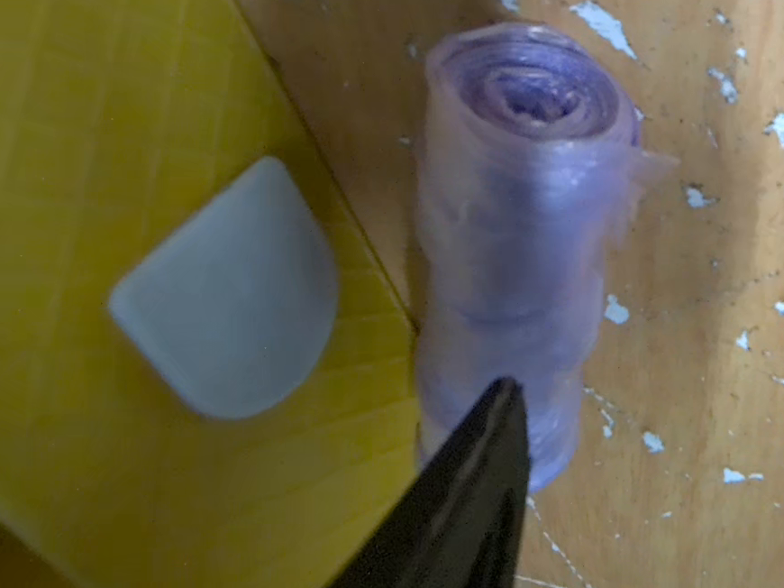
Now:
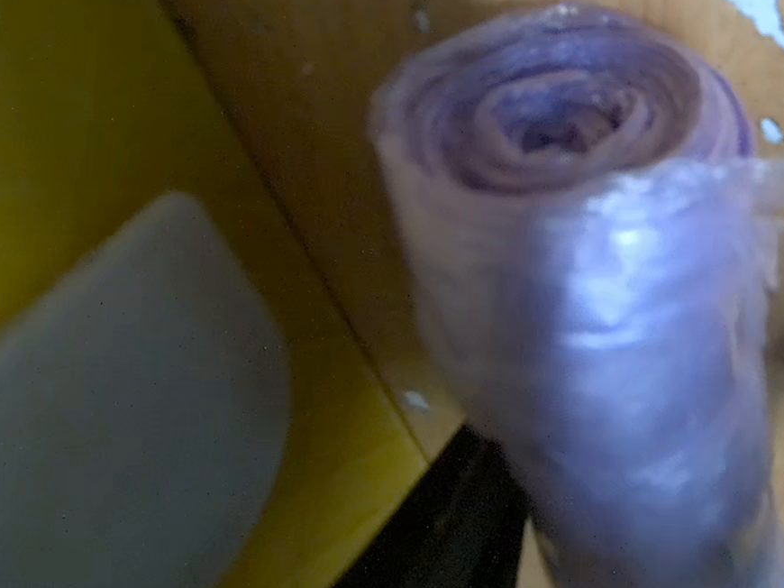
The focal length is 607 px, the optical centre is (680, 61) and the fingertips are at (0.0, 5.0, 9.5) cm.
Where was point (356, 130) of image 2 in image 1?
[378, 119]
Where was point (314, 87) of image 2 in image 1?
[349, 95]
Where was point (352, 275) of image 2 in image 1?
[380, 224]
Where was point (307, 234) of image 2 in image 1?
[350, 194]
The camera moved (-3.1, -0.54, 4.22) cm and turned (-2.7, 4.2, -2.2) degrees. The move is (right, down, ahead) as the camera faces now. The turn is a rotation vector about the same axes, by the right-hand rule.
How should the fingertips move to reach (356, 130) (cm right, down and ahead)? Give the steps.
In image 1: (378, 119)
Lens distortion: small
With the camera's turn undone = (378, 119) rotated by (2.7, -4.2, 2.2) degrees = (320, 79)
Disparity in y = 79 - 130 = -51 px
Pixels from centre = 79 - 61 = 18 px
Depth = (focal length * move down - pixels from centre * move ahead) / disparity = (607 * (-0.54) - 18 * 4.22) / (-51) = (-327.78 - 75.96) / (-51) = -403.74 / (-51) = 7.9 cm
Right of the camera = (x - centre x) * depth / focal length = (356 - 680) * 7.9 / 607 = -4.2 cm
Down from the camera = (y - centre y) * depth / focal length = (130 - 61) * 7.9 / 607 = 0.9 cm
Offset = (right, down, depth) - fingertips = (-4.2, 0.9, 7.9) - (0.0, 5.0, 9.5) = (-4.2, -4.1, -1.6) cm
Would the fingertips close on that exact spot? no
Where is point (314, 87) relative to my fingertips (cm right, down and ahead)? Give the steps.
In image 1: (349, 95)
Lens distortion: small
With the camera's turn undone = (349, 95) rotated by (2.7, -4.2, 2.2) degrees = (289, 53)
Disparity in y = 53 - 87 = -34 px
Pixels from centre = 53 - 61 = -8 px
Depth = (focal length * move down - pixels from centre * move ahead) / disparity = (607 * (-0.54) - (-8) * 4.22) / (-34) = (-327.78 - (-33.76)) / (-34) = -294.02 / (-34) = 8.6 cm
Right of the camera = (x - centre x) * depth / focal length = (314 - 680) * 8.6 / 607 = -5.2 cm
Down from the camera = (y - centre y) * depth / focal length = (87 - 61) * 8.6 / 607 = 0.4 cm
Offset = (right, down, depth) - fingertips = (-5.2, 0.4, 8.6) - (0.0, 5.0, 9.5) = (-5.2, -4.6, -0.9) cm
Would the fingertips close on that exact spot? no
